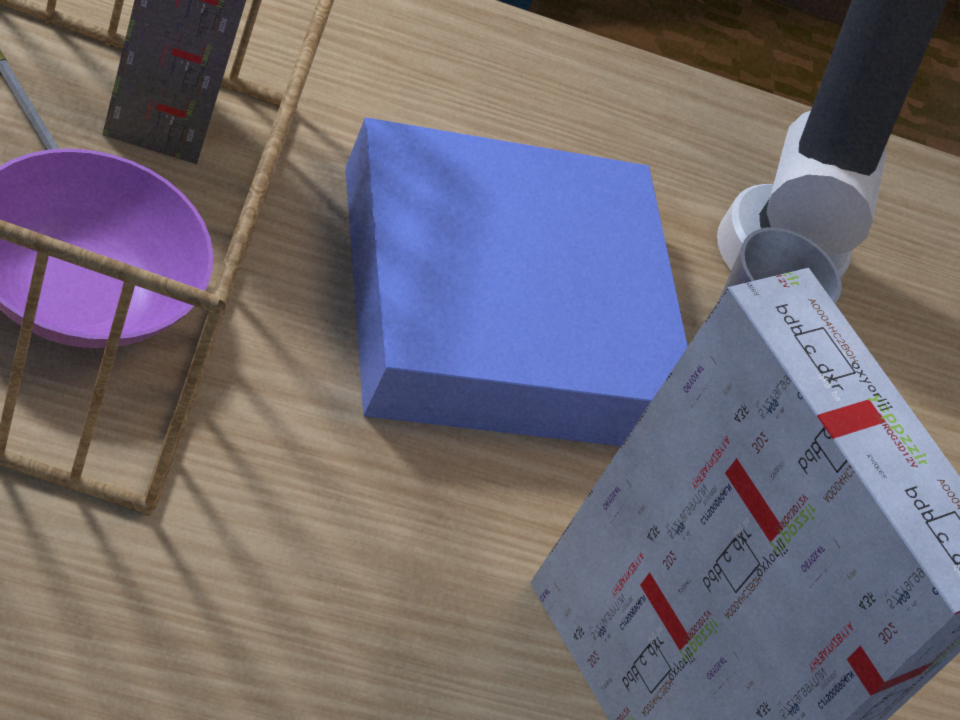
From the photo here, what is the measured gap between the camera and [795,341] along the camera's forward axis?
3.024 feet

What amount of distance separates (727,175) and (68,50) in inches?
21.00

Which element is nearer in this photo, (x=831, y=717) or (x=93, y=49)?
(x=831, y=717)

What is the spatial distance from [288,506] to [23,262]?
0.240 m

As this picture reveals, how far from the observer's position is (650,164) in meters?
1.446

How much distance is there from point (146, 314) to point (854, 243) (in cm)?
52.8

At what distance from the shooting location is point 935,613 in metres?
0.854

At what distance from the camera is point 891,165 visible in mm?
1550

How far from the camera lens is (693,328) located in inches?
52.99

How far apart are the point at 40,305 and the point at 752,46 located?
1.731m

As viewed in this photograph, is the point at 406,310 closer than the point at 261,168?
No

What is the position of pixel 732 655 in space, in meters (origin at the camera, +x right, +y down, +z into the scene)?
(0.140, 0.163, 0.991)

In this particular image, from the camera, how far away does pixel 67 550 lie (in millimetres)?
1058

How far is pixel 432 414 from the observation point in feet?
3.928

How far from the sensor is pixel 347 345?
48.23 inches

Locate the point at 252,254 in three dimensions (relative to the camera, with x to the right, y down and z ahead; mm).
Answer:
(-158, -73, 1247)

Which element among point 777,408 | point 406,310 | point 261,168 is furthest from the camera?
point 406,310

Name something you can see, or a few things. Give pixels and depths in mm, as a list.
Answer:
- box [507, 285]: 1232 mm
